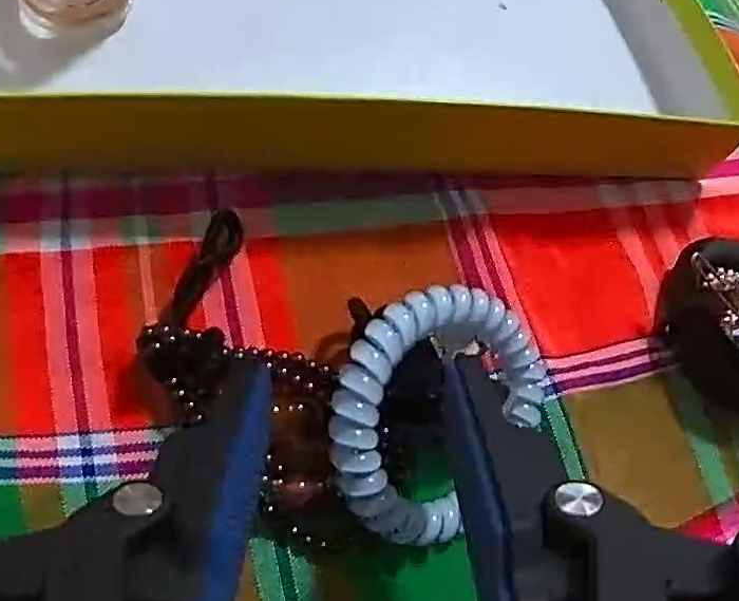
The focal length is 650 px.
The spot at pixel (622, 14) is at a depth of 0.226 metres.
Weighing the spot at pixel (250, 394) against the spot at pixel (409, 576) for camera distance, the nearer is the spot at pixel (250, 394).
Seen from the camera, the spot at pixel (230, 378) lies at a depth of 0.114 metres.
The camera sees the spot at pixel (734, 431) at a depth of 0.166 metres.
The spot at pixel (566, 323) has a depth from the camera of 0.165 metres.
